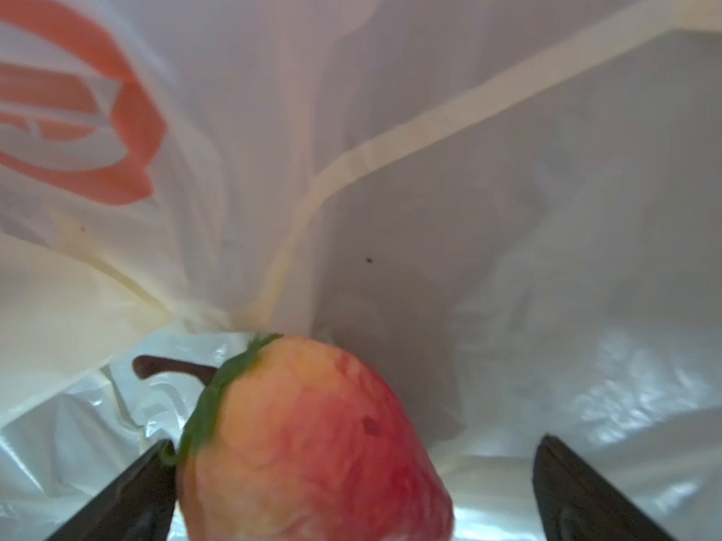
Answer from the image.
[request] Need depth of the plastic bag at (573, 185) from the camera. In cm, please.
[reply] That's 11.3cm.
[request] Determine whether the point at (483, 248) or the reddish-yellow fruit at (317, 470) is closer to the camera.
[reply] That's the reddish-yellow fruit at (317, 470).
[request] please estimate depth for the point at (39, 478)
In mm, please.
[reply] Maybe 155mm.
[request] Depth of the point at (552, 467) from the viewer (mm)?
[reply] The point at (552, 467) sits about 90mm away.
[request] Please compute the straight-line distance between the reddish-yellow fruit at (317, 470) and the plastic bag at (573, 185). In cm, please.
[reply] They're about 10.4cm apart.
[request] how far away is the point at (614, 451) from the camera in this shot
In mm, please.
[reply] Its depth is about 121mm.
